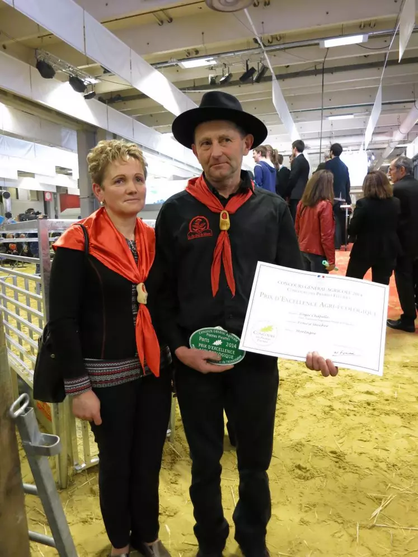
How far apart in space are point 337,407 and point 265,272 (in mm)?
2006

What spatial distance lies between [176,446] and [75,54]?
6.66 m

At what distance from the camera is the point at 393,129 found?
12391 mm

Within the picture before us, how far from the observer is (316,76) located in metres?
7.76

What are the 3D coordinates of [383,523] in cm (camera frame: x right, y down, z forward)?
(79, 111, 179)

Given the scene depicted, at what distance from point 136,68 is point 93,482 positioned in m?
5.46

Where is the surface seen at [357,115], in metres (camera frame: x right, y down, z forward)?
(3.89, -4.27, 10.30)

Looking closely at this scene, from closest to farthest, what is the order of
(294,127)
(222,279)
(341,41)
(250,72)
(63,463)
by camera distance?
(222,279) < (63,463) < (341,41) < (250,72) < (294,127)

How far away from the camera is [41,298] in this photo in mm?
1913

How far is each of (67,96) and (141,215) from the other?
97.3 inches

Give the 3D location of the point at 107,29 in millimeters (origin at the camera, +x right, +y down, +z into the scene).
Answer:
(-1241, -3028, 4789)

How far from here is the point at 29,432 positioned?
35.3 inches

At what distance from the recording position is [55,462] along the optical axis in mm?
2182

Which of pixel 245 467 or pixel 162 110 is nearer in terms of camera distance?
pixel 245 467

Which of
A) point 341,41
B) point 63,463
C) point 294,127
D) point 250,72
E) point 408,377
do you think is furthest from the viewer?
point 294,127

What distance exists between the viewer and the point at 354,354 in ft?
3.79

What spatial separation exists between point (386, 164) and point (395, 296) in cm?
1592

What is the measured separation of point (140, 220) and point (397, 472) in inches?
75.2

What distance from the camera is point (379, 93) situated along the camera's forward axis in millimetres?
6910

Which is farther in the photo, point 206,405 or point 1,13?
point 1,13

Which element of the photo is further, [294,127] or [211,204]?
[294,127]

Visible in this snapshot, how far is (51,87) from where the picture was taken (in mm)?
6570

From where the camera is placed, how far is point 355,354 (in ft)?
3.79
